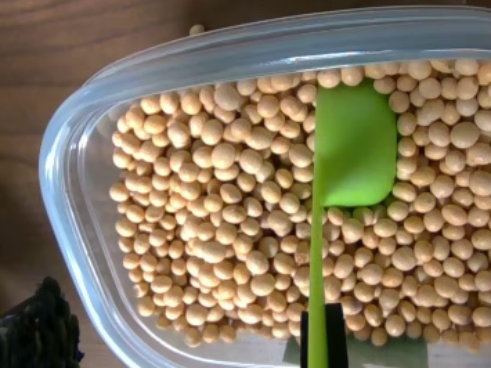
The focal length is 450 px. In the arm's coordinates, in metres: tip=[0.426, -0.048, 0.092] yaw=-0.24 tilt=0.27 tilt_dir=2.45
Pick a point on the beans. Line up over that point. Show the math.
Beans: at (216, 206)
Where the gripper would land: (320, 211)
Offset right in the picture ~ -0.033 m
Offset up in the picture ~ -0.001 m
Picture right, in the arm's axes = (cos(yaw), sin(yaw)) = (cos(-0.24), sin(-0.24)) = (0.971, -0.238)
Picture up, in the arm's axes = (-sin(yaw), cos(yaw)) = (0.238, 0.971)
Move = offset right * picture right + offset up * picture up = -0.033 * (0.971, -0.238) + (-0.001) * (0.238, 0.971) = (-0.032, 0.007) m
Target = tip + move = (0.426, -0.048) + (-0.032, 0.007) = (0.394, -0.041) m
Distance to move = sqrt((-0.032)**2 + 0.007**2) = 0.033 m
Already lined up (within 0.02 m)? 0.033 >= 0.02, so no
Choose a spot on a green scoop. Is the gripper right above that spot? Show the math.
Green scoop: at (354, 151)
Where the gripper would land: (320, 211)
Offset right in the picture ~ 0.009 m
Offset up in the picture ~ 0.021 m
Picture right, in the arm's axes = (cos(yaw), sin(yaw)) = (cos(-0.24), sin(-0.24)) = (0.971, -0.238)
Picture up, in the arm's axes = (-sin(yaw), cos(yaw)) = (0.238, 0.971)
Move = offset right * picture right + offset up * picture up = 0.009 * (0.971, -0.238) + 0.021 * (0.238, 0.971) = (0.014, 0.018) m
Target = tip + move = (0.426, -0.048) + (0.014, 0.018) = (0.440, -0.030) m
Distance to move = sqrt(0.014**2 + 0.018**2) = 0.023 m
Lined up (within 0.02 m)? 0.023 >= 0.02, so no
